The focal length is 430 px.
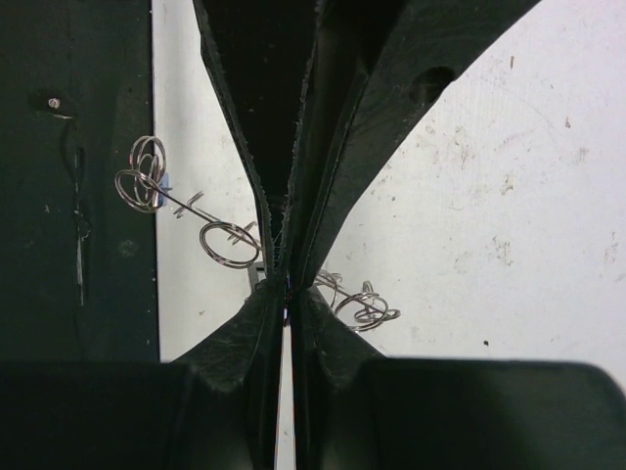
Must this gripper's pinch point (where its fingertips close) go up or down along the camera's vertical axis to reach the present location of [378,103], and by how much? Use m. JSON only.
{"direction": "up", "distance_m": 0.042}

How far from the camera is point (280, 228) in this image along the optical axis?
10.9 centimetres

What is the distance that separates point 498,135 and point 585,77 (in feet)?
0.40

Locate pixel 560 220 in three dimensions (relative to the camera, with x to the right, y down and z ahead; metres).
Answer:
(0.272, -0.016, 0.474)

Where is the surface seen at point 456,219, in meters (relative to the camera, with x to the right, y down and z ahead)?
(0.146, -0.016, 0.441)

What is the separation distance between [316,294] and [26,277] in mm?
327

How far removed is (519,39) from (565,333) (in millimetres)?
327

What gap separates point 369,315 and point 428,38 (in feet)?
1.25

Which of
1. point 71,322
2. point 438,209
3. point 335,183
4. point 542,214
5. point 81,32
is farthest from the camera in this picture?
point 542,214

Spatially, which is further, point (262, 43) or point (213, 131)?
point (213, 131)

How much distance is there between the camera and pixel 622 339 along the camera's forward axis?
52.0 centimetres

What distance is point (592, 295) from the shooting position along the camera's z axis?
1.637 feet

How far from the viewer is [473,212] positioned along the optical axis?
44.5 cm

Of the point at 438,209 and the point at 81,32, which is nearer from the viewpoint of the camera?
the point at 81,32

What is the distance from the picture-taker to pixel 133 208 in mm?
359

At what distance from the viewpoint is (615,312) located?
0.51 m

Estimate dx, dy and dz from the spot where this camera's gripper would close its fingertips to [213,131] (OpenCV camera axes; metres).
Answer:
(-0.078, -0.109, 0.221)

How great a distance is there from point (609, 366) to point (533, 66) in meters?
0.36

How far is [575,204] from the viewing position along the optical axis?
0.48 m

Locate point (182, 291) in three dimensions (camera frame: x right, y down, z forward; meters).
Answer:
(-0.119, 0.051, 0.381)

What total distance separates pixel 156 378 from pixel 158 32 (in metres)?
0.38

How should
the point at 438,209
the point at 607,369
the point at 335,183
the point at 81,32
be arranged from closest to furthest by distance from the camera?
1. the point at 335,183
2. the point at 81,32
3. the point at 438,209
4. the point at 607,369

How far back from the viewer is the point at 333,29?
71 millimetres

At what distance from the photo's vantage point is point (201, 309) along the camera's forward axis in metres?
0.39

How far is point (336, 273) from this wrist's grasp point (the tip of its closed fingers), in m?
0.27

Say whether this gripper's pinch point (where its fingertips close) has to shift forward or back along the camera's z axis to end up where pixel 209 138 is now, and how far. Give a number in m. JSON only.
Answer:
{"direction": "forward", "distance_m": 0.220}

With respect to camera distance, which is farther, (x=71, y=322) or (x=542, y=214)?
(x=542, y=214)
